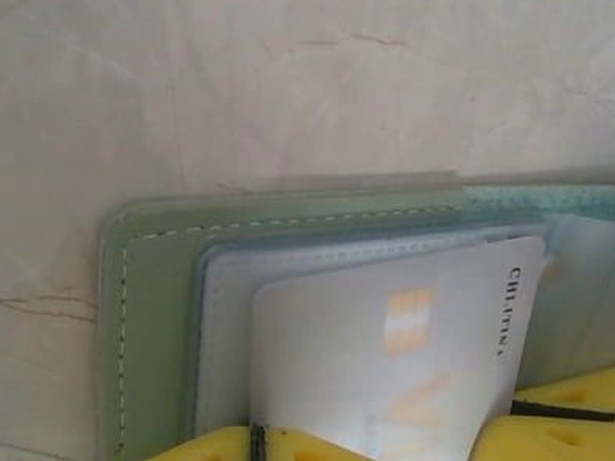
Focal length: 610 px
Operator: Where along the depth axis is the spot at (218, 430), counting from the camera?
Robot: About 8.5 cm.
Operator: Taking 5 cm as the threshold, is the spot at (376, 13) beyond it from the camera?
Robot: Yes.
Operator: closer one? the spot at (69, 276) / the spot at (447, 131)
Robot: The spot at (69, 276).
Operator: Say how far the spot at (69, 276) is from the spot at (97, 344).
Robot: About 1.2 cm.
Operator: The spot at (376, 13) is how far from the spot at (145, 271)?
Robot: About 4.6 cm.
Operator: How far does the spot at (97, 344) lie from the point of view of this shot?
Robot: About 8.2 cm.
